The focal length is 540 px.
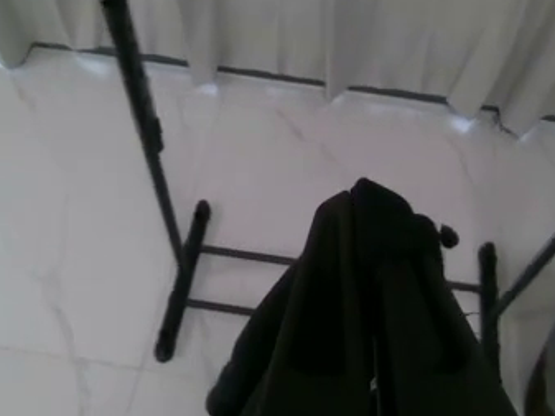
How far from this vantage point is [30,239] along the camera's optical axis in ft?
4.332

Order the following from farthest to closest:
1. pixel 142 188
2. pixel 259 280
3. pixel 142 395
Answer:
pixel 142 188
pixel 259 280
pixel 142 395

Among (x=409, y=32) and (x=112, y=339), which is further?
(x=409, y=32)

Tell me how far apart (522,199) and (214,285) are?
0.861 m

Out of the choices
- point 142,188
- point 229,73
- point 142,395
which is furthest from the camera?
point 229,73

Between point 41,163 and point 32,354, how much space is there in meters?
0.520

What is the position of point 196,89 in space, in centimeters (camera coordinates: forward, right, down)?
(161.0, -23.4, -35.0)

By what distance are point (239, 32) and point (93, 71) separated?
458 mm

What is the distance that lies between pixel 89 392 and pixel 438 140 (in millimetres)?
1114

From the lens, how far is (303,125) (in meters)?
1.547

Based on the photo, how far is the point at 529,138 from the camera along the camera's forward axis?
1551 millimetres

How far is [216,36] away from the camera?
1.558 metres

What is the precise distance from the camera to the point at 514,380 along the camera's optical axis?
3.772 feet

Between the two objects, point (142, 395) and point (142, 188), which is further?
point (142, 188)

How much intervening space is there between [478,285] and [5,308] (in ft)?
3.602

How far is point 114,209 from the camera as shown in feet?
4.511

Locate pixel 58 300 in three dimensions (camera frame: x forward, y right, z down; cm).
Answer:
(123.7, -49.2, 20.9)

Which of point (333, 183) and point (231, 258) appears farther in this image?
point (333, 183)

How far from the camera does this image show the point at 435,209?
1398mm

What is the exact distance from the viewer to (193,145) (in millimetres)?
1498

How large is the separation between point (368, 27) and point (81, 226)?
91.2 centimetres

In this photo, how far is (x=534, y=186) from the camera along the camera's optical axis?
1457mm

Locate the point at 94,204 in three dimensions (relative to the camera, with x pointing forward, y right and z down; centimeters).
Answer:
(138.3, -45.7, -0.8)
